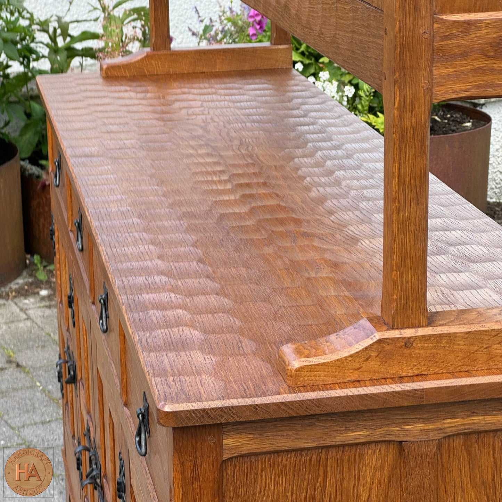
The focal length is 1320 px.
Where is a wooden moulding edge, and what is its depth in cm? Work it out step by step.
Pixel: (200, 59)
Edge pixels: (101, 67), (290, 54)
Size in pixels = √((290 - 101)² + (67 - 54)²) = 189 px
True size ≈ 40.8 cm
Depth = focal length × true size / size in pixels = 1320 × 40.8 / 189 = 285.0 cm
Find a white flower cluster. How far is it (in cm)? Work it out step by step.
Pixel: (332, 87)
Edge pixels: (294, 66), (351, 97)
Size in pixels = √((351 - 294)² + (97 - 66)²) = 65 px
True size ≈ 18.1 cm
Depth = focal length × true size / size in pixels = 1320 × 18.1 / 65 = 367.6 cm
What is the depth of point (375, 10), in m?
1.760
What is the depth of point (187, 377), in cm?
181.5
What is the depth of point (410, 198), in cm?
176.4
